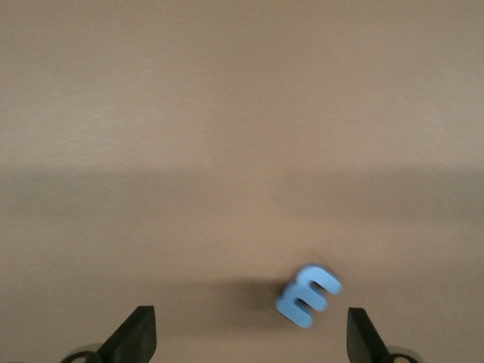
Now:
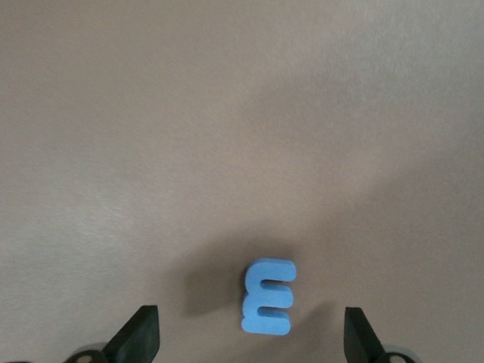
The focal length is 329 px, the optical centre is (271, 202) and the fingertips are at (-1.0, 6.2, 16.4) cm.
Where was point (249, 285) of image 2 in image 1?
[292, 286]
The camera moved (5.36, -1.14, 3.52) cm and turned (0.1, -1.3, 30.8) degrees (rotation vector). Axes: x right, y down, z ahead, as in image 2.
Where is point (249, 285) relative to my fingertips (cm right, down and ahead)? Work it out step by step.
Same point in image 1: (292, 286)
Lens distortion: small
Corrected for the turn = (292, 286) rotated by (-0.1, 1.3, -30.8) degrees = (340, 262)
Shift in x = 340 - 249 = 91 px
Pixels from centre = 340 - 271 = 69 px
Depth = (focal length · move right - pixels from centre · move ahead) / shift = (329 · 5.36 - 69 · 3.52) / 91 = (1763.44 - 242.88) / 91 = 1520.56 / 91 = 16.7 cm
Right of the camera = (x - centre x) · depth / focal length = (249 - 271) · 16.7 / 329 = -1.1 cm
Down from the camera = (y - centre y) · depth / focal length = (285 - 202) · 16.7 / 329 = 4.2 cm
Offset = (right, down, depth) - fingertips = (-1.1, 4.2, 16.7) - (-1.0, 6.2, 16.4) = (-0.1, -2.0, 0.3) cm
Would the fingertips close on that exact spot? no
